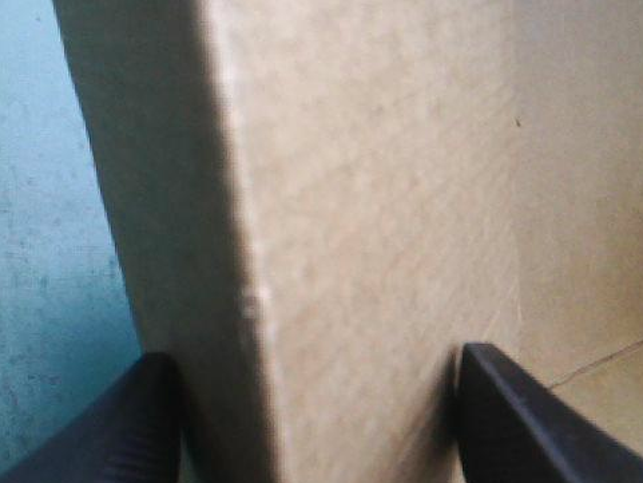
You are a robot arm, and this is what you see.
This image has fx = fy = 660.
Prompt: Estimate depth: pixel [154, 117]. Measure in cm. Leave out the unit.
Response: 8.8

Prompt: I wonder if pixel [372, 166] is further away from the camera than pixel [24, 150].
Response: no

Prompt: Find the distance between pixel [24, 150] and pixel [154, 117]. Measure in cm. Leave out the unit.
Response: 28.9

